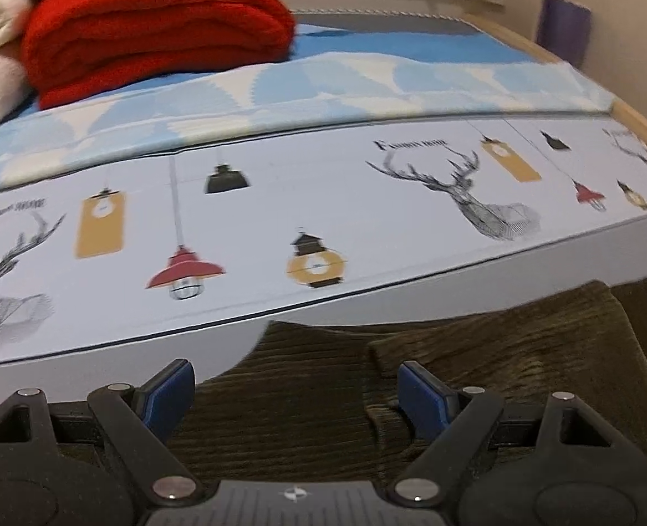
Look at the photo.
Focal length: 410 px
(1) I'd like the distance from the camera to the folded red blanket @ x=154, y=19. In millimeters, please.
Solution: about 619 mm
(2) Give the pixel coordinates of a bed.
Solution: x=420, y=285
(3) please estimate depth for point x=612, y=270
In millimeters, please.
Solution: about 441 mm
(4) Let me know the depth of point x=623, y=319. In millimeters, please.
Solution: about 337 mm
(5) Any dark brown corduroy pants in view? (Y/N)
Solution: Y
